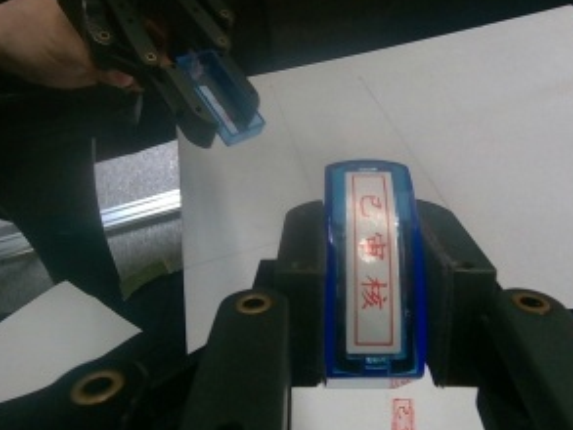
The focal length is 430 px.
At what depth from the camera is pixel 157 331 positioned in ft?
1.091

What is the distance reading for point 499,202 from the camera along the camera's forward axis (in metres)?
0.302

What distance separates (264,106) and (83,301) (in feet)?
0.805

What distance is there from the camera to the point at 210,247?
324 mm

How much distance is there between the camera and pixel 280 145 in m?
0.393

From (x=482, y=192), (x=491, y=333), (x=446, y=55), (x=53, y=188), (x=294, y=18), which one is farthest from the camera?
(x=294, y=18)

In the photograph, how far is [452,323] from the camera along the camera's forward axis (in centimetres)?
7.1

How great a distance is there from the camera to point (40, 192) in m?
0.395

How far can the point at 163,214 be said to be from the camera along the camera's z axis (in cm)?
138.6

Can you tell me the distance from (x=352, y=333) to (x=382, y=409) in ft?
0.555

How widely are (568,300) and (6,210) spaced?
45.2cm

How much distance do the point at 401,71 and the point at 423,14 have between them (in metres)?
0.700

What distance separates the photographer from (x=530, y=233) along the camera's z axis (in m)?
0.279

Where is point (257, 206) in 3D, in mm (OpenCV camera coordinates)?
(-22, -7, 345)

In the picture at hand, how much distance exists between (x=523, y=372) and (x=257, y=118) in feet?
0.600

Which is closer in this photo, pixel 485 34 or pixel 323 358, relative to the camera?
pixel 323 358

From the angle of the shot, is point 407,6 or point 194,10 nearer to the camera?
point 194,10

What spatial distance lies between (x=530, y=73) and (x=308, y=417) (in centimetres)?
39.0

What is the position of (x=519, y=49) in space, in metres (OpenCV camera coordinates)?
(0.254, -0.181, 0.438)

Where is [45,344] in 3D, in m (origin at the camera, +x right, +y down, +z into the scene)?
(-0.165, 0.090, 0.310)

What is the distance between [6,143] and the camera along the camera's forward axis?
0.341m

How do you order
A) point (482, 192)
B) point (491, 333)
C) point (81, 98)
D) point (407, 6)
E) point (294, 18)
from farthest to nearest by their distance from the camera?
point (294, 18)
point (407, 6)
point (81, 98)
point (482, 192)
point (491, 333)

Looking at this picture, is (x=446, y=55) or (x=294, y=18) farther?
(x=294, y=18)
